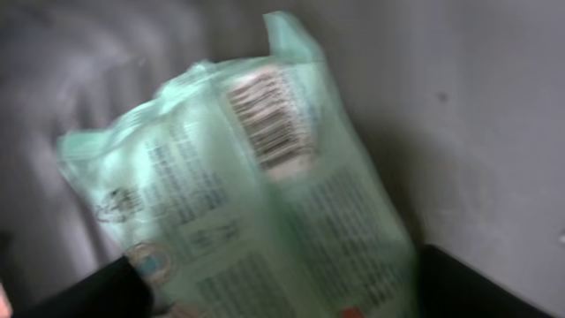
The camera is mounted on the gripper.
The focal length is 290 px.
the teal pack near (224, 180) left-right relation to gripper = left
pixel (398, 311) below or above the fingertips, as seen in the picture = below
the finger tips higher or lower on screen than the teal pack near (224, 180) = lower
